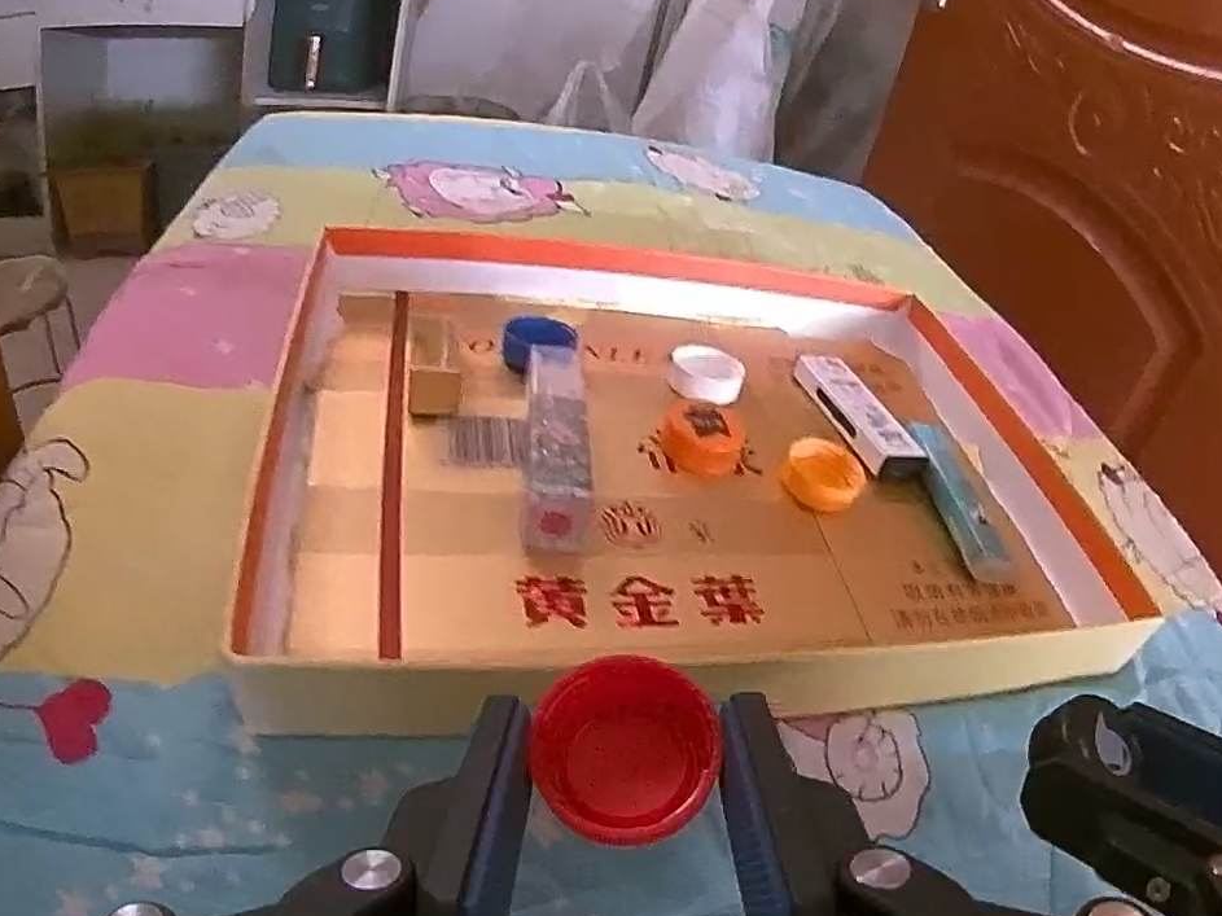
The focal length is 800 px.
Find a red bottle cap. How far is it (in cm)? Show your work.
Position in the image: (627, 748)
Edges: (624, 656), (624, 846)
Apparent span = 846 - 656 = 190 px
Physical span ~ 3.1 cm
Depth = focal length * physical span / apparent span = 800 * 3.1 / 190 = 13.1 cm
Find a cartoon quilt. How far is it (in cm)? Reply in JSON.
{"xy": [119, 774], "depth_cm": 15.7}
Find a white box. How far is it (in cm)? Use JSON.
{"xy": [861, 417], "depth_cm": 32.0}
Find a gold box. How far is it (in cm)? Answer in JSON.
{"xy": [437, 385], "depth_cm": 26.7}
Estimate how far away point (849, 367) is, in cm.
38.1
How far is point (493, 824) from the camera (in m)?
0.090
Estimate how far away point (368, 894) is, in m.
0.074
